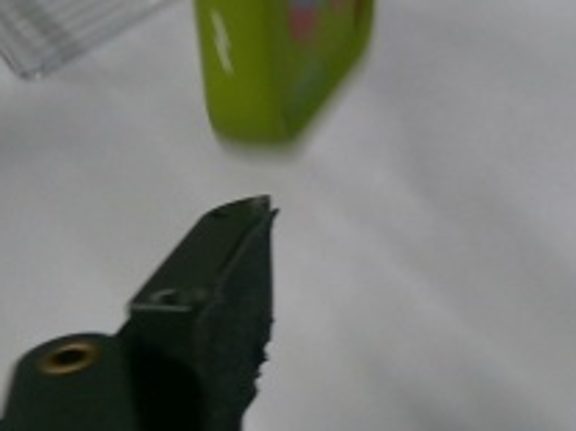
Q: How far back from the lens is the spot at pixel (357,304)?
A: Maybe 17.7 cm.
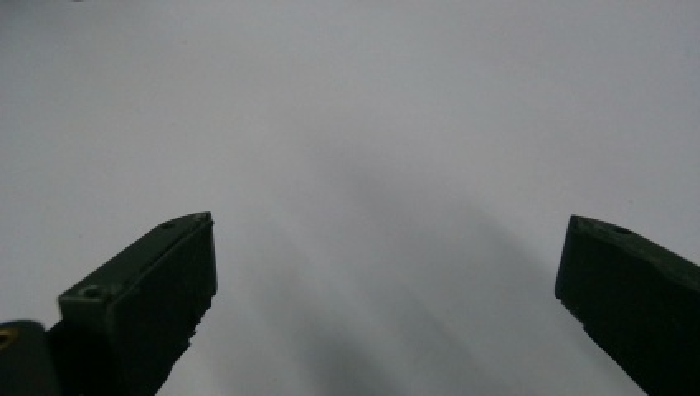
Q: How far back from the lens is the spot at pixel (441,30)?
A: Maybe 23.2 cm.
